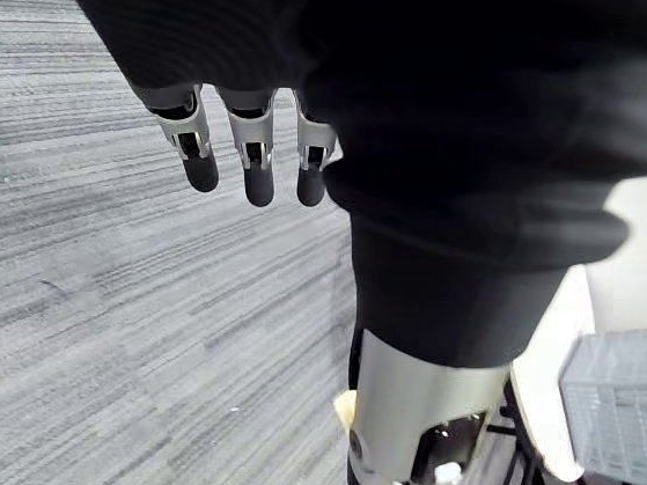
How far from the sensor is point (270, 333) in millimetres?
781

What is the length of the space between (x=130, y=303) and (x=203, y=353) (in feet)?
0.541

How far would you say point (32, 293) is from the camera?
507mm

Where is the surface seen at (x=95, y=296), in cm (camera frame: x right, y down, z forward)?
(-36.5, 8.7, 56.0)

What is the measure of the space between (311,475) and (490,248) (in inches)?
36.73

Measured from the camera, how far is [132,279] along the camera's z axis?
60.0 cm

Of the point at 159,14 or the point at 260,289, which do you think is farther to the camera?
the point at 260,289

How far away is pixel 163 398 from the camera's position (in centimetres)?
61.0

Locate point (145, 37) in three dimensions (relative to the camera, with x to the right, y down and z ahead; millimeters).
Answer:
(-37, -42, 73)

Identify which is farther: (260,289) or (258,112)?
(260,289)

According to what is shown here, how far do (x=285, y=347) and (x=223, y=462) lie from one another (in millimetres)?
247

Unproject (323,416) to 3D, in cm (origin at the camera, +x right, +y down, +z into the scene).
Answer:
(-0.1, 42.8, 85.3)

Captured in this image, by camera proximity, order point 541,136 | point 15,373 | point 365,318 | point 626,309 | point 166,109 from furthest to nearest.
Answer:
point 626,309
point 15,373
point 166,109
point 365,318
point 541,136

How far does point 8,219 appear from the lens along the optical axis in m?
0.501

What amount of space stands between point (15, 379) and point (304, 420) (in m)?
0.556

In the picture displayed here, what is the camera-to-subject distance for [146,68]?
3.46 inches

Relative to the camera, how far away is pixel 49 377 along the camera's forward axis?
0.506 meters

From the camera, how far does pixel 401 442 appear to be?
0.207 feet

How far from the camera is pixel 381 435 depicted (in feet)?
0.214

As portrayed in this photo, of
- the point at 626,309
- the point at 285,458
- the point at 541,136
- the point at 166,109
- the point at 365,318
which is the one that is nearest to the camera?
the point at 541,136

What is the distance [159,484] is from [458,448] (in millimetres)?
710

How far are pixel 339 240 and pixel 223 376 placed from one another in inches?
18.35
